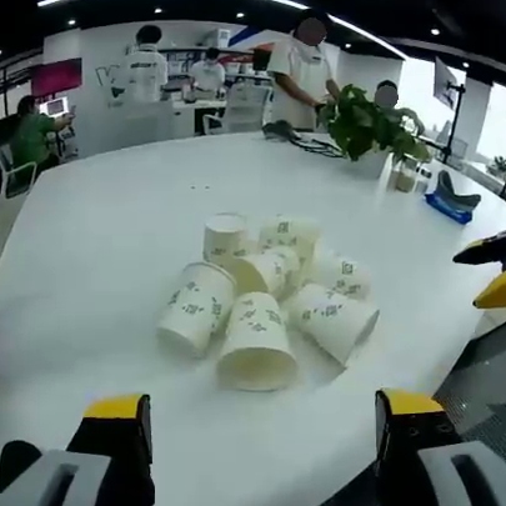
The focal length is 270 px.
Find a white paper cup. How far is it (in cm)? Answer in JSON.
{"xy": [339, 322], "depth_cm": 25.4}
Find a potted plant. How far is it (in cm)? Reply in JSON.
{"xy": [370, 133], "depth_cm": 69.5}
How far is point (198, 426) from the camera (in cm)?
21.3
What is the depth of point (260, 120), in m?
2.252
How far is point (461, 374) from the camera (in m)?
0.273
